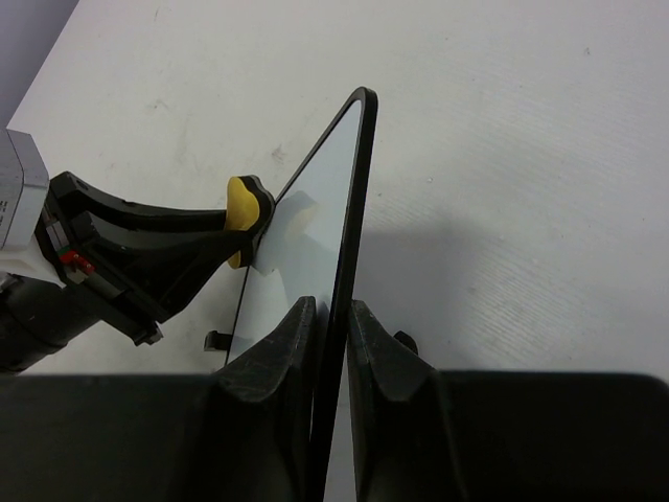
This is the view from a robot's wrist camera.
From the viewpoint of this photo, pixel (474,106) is 292 mm away.
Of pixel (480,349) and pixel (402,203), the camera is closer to pixel (480,349).
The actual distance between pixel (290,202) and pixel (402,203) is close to 95 mm.
